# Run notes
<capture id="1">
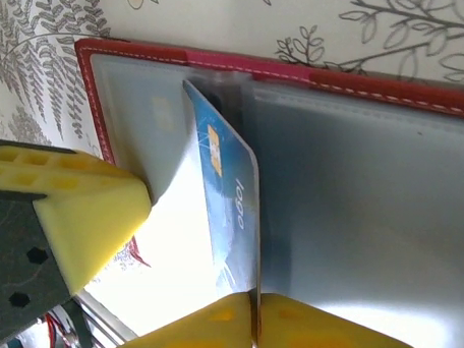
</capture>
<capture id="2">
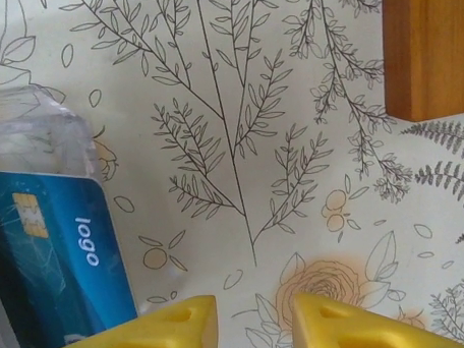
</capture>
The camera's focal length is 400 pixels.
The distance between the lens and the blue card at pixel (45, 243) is 9 centimetres.
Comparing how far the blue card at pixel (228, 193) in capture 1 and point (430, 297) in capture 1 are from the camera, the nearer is point (430, 297) in capture 1.
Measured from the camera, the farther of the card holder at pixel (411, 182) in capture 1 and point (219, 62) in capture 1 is point (219, 62) in capture 1.
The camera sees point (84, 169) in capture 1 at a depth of 15 centimetres.
